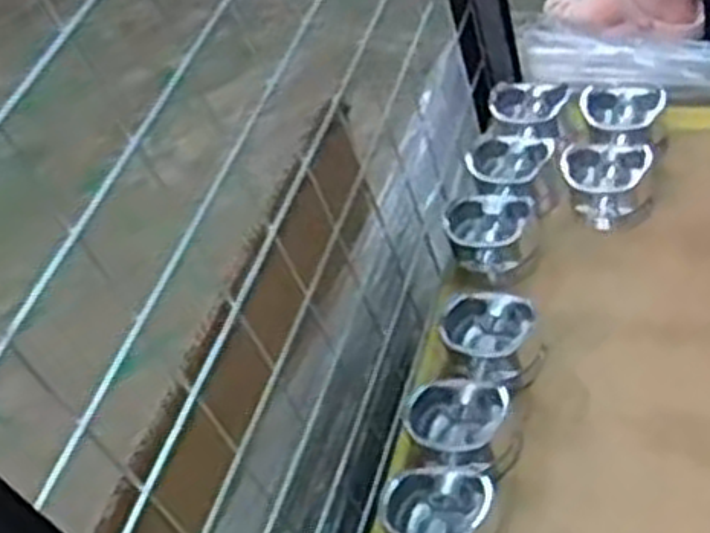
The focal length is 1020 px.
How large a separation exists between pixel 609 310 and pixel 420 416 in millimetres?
174

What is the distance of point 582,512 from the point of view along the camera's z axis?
2.269 feet

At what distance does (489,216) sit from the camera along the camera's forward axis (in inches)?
34.80

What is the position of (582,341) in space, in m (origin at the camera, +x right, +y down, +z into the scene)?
(0.175, 0.056, 0.791)

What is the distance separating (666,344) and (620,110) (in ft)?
0.890

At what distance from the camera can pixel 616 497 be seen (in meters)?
0.690

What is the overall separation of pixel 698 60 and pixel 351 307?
434 millimetres

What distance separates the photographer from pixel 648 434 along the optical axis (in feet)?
2.337

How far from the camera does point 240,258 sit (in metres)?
0.630

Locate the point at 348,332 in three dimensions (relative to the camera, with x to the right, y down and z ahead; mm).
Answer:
(-1, 47, 744)

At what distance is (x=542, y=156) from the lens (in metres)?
0.921

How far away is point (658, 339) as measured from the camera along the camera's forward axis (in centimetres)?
77.3

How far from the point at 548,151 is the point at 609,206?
0.273ft

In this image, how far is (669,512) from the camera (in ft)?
2.183

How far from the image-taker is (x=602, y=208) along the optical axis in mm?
866

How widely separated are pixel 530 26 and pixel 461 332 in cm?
36.7

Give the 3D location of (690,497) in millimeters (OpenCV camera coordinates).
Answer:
(227, 157, 668)

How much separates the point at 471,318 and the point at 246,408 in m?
0.250
